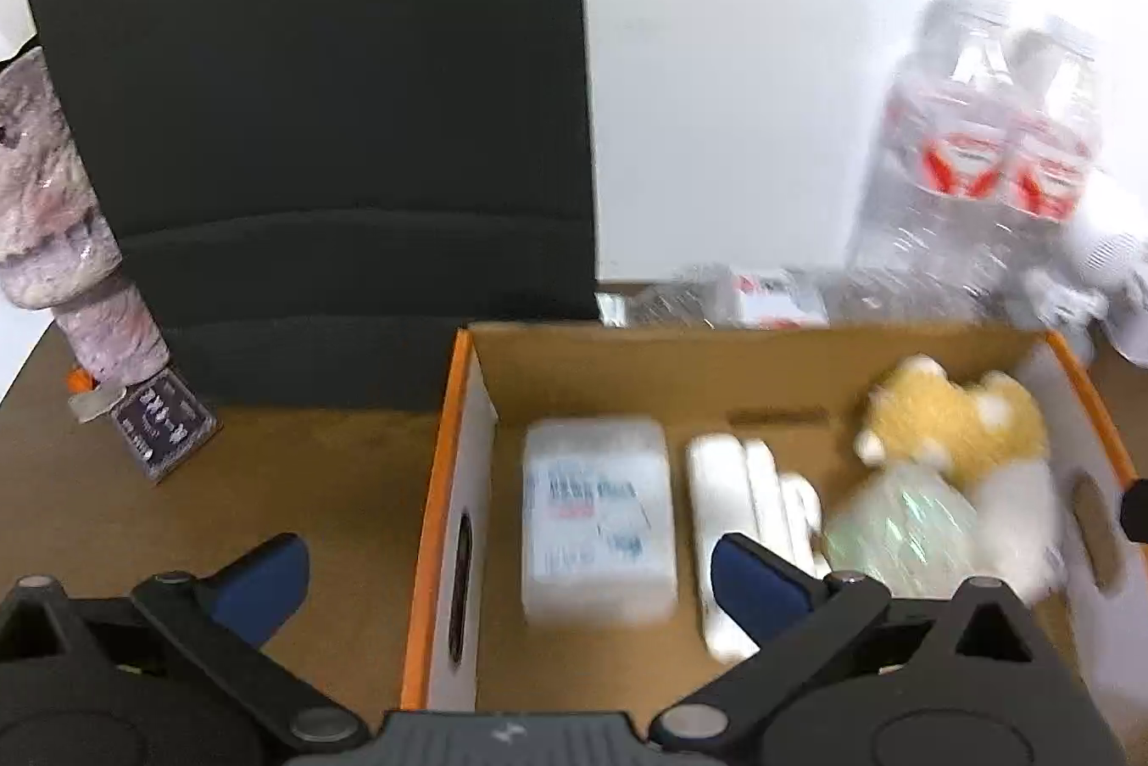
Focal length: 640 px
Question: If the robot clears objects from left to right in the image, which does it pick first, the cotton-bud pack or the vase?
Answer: The vase

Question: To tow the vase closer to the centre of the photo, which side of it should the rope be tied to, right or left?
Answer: Right

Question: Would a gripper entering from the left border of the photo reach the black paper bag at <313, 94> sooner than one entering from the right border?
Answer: Yes

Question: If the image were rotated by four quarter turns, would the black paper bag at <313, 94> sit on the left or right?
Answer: Left

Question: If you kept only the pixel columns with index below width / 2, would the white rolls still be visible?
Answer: No

